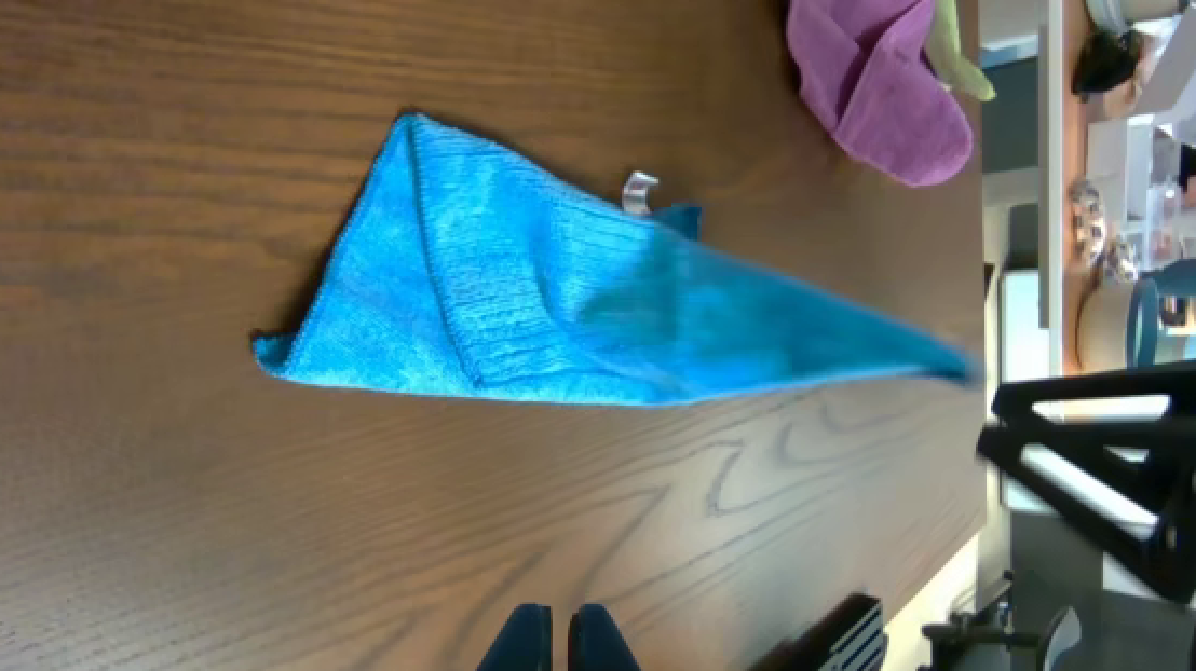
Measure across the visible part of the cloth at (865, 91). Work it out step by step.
Real span ≈ 10.0 cm
Edge pixels: (809, 108), (929, 72)
Span in pixels = sqrt((929 - 809)^2 + (108 - 72)^2) = 125 px
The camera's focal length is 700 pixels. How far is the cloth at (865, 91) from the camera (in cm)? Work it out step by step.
Depth = focal length * real span / span in pixels = 700 * 10.0 / 125 = 56.0 cm
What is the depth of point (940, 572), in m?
0.823
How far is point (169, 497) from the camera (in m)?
0.278
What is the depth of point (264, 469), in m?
0.302
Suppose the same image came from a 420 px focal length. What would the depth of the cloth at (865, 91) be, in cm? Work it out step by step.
Depth = focal length * real span / span in pixels = 420 * 10.0 / 125 = 33.6 cm
